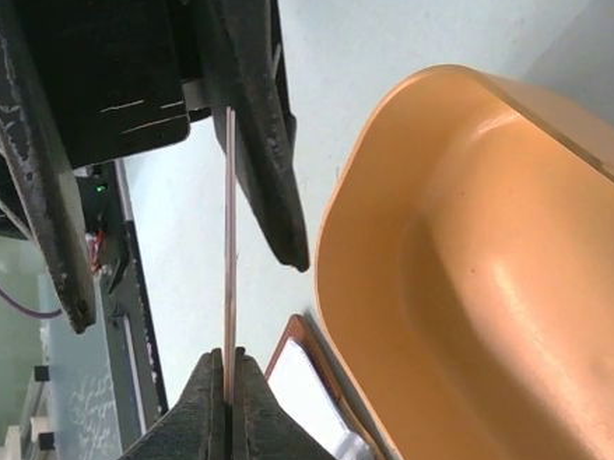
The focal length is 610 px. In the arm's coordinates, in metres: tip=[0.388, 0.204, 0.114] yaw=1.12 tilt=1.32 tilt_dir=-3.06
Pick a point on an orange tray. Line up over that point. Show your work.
Orange tray: pixel (574, 322)
Going straight down, the gripper lands at: (515, 363)
Error right in the image ≈ 0.021 m
Error up in the image ≈ 0.012 m
Image right, in the arm's axes = (cos(yaw), sin(yaw)) = (cos(1.12), sin(1.12)) = (0.436, 0.900)
Image up, in the arm's axes = (-sin(yaw), cos(yaw)) = (-0.900, 0.436)
Move = error right × image right + error up × image up = 0.021 × (0.436, 0.900) + 0.012 × (-0.900, 0.436) = (-0.002, 0.024) m
Goal = tip + move = (0.388, 0.204) + (-0.002, 0.024) = (0.386, 0.228) m
Length of the move = √((-0.002)² + 0.024²) = 0.024 m
Already lined up (within 0.02 m)? 0.024 ≥ 0.02, so no
